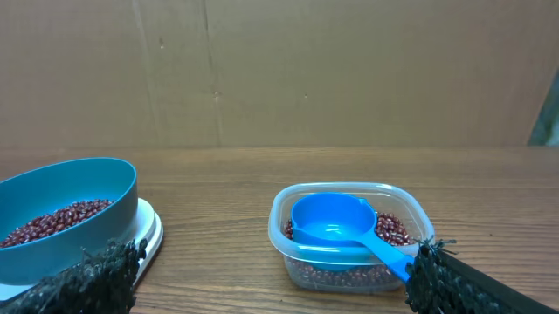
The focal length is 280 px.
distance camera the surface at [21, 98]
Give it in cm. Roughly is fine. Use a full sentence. From where the picture was taken, the surface at [21, 98] is about 64 cm away.
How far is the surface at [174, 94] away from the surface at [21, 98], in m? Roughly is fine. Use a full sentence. The surface at [21, 98] lies at a distance from the surface at [174, 94] of about 0.36 m.
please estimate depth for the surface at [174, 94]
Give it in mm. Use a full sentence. In this image, the depth of the surface at [174, 94] is roughly 608 mm.
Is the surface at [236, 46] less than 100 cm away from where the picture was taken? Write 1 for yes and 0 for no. 1
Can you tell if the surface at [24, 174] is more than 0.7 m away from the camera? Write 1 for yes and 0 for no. 0
